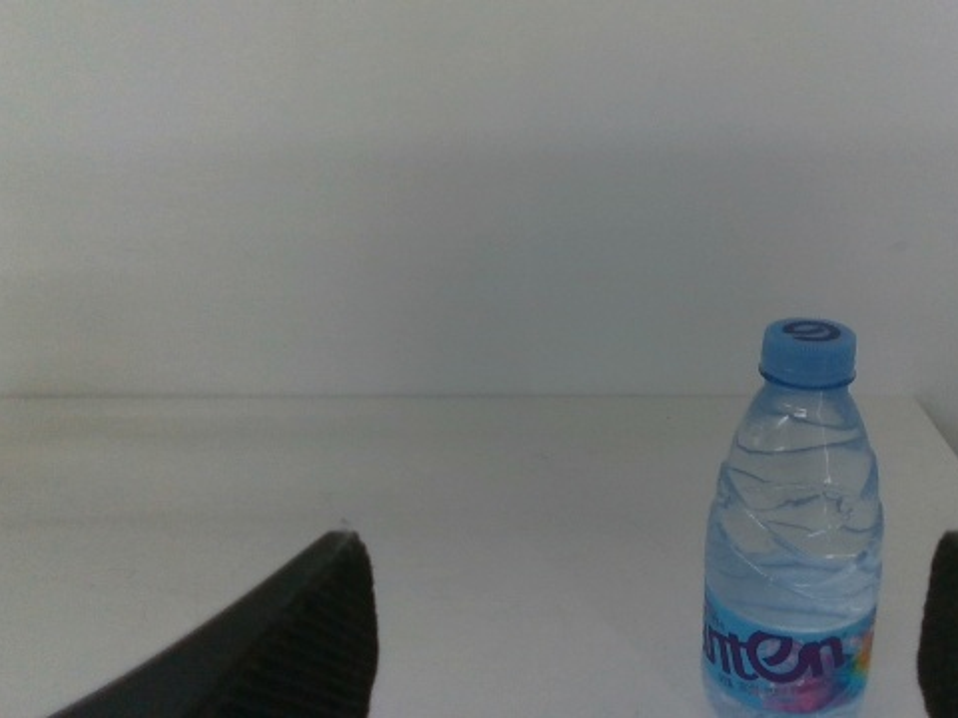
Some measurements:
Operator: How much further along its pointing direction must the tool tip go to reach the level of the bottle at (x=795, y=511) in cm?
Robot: 17.0 centimetres.
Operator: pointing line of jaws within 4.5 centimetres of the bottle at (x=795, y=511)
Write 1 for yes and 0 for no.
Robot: 0
